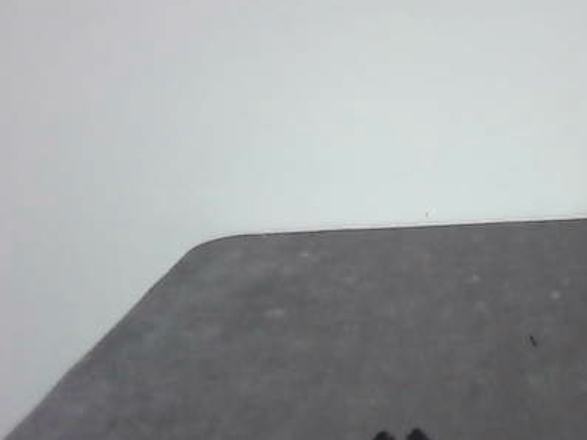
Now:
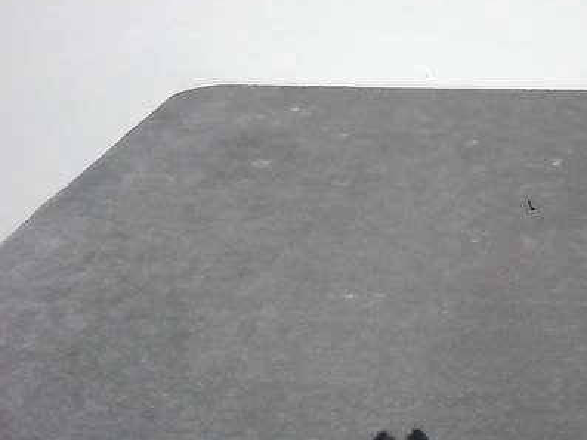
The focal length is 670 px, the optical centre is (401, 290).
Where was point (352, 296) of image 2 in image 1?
out of view
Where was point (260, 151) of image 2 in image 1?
[274, 300]
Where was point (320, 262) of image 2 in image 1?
[333, 413]
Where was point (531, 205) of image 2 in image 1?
[533, 341]
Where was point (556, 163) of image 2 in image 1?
[555, 295]
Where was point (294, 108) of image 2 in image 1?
[305, 254]
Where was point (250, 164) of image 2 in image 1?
[265, 315]
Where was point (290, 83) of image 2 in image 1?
[300, 230]
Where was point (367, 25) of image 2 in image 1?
[369, 175]
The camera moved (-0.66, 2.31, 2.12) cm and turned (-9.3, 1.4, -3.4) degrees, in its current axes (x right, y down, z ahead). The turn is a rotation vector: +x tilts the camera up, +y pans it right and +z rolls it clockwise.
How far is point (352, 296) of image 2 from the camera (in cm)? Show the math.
In image 1: out of view, so can't triangulate
Depth ≈ 37.6 cm
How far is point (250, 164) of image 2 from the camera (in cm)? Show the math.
In image 1: (265, 315)
Lens distortion: small
With the camera's turn undone = (265, 315) rotated by (9.3, -1.4, 3.4) degrees = (249, 197)
Shift in y = 197 - 164 = 33 px
Pixels from centre = 197 - 290 = -93 px
Depth = (focal length * move down - pixels from centre * move ahead) / shift = (670 * 2.31 - (-93) * 2.12) / 33 = (1547.7 - (-197.16)) / 33 = 1744.86 / 33 = 52.9 cm
